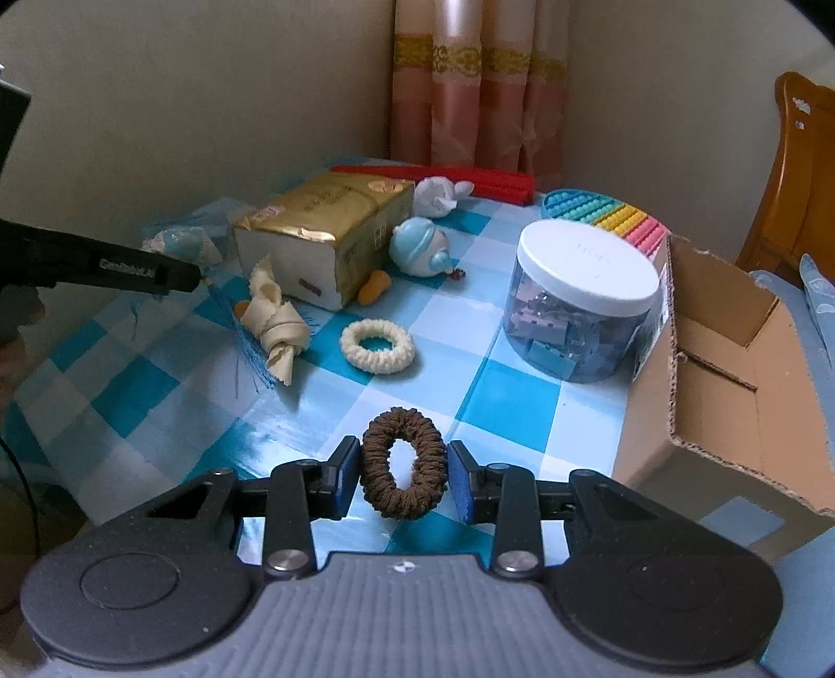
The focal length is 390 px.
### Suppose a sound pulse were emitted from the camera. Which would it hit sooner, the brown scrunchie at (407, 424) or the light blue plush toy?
the brown scrunchie

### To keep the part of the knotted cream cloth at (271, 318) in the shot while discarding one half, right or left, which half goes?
right

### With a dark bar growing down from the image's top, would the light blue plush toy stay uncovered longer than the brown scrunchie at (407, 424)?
no

